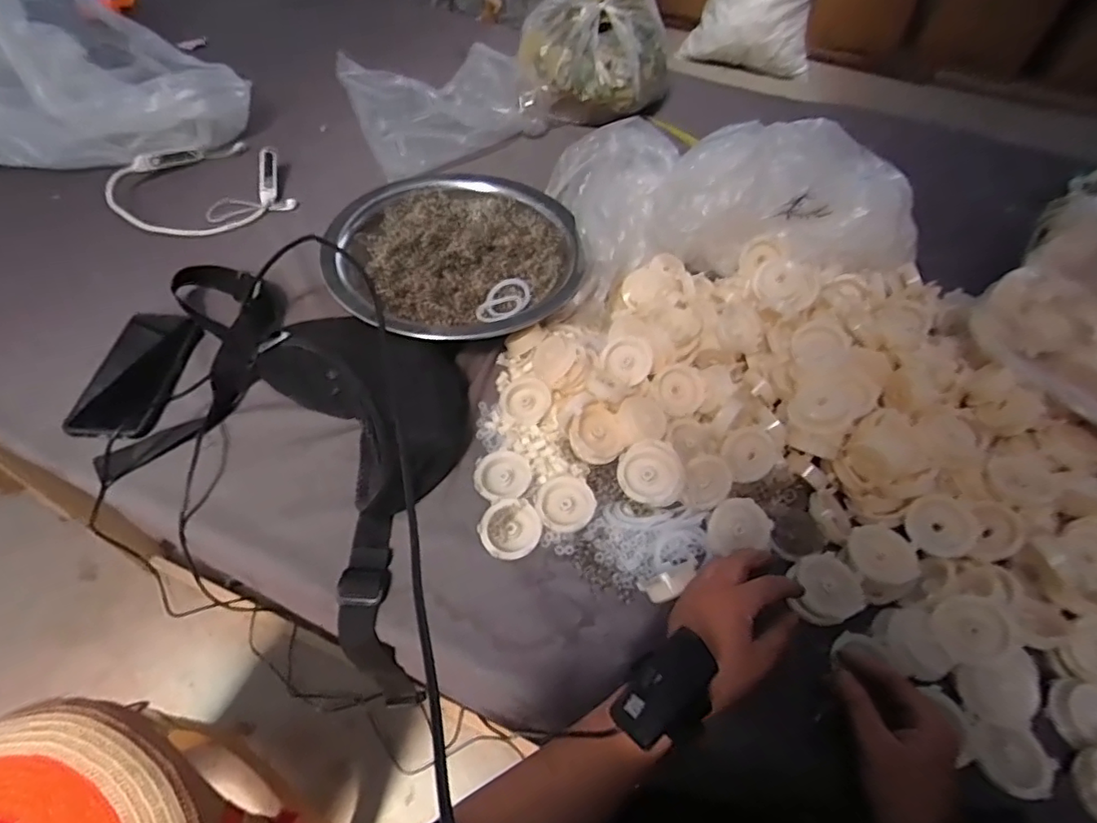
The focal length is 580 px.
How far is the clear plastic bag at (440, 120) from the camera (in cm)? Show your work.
Edges: (358, 120), (517, 66)
True size across the view ≈ 27.2 cm
Apparent size = √((517 − 358)² + (120 − 66)²) = 168 px
Distance from the camera = focal length × true size ÷ apparent size = 580 × 27.2 ÷ 168 = 93.9 cm
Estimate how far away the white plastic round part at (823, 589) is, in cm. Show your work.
Edges: (793, 603), (866, 602)
True size across the view ≈ 6.2 cm
Apparent size = √((866 − 793)² + (603 − 602)²) = 73 px
Distance from the camera = focal length × true size ÷ apparent size = 580 × 6.2 ÷ 73 = 49.3 cm
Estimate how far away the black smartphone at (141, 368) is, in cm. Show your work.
Edges: (178, 314), (98, 437)
True size across the view ≈ 15.3 cm
Apparent size = √((178 − 98)² + (437 − 314)²) = 147 px
Distance from the camera = focal length × true size ÷ apparent size = 580 × 15.3 ÷ 147 = 60.4 cm
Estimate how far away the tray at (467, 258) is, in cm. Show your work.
Edges: (319, 256), (585, 256)
True size across the view ≈ 32.1 cm
Apparent size = 585 − 319 = 266 px
Distance from the camera = focal length × true size ÷ apparent size = 580 × 32.1 ÷ 266 = 70.0 cm
